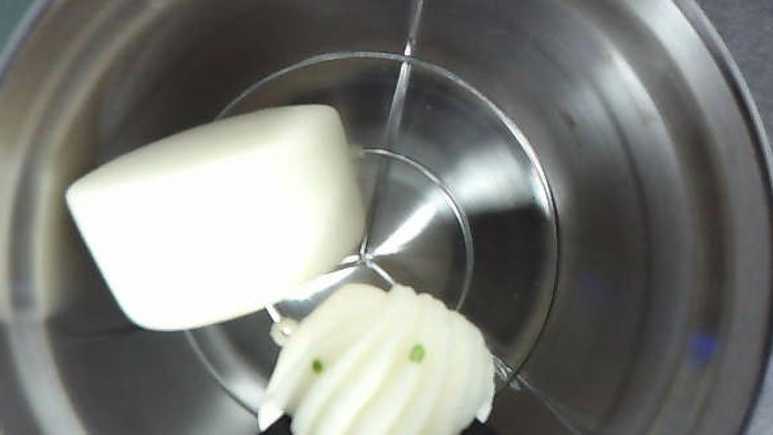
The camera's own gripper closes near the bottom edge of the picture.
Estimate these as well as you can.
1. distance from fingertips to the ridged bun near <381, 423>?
Estimated at 2.2 cm.
